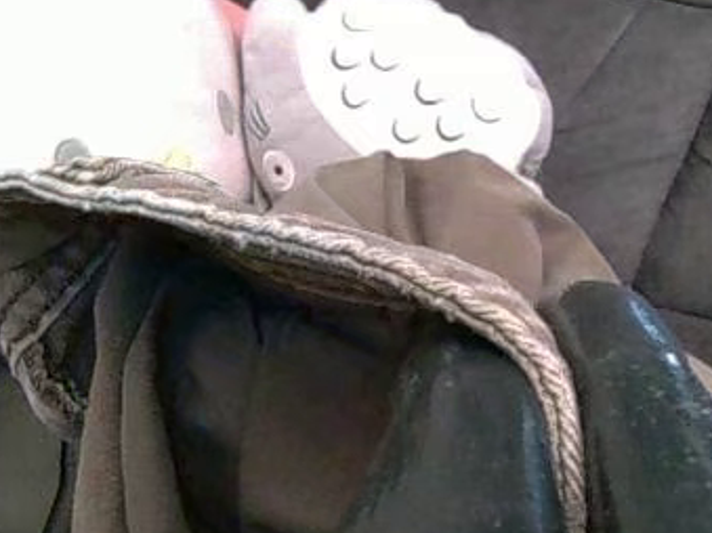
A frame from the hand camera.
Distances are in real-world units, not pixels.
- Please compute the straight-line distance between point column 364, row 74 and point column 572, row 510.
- 73.5 centimeters.
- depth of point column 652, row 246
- 93.8 centimeters.
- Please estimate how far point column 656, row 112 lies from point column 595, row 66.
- 8.3 centimeters.
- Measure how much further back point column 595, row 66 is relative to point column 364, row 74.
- 15.8 centimeters.
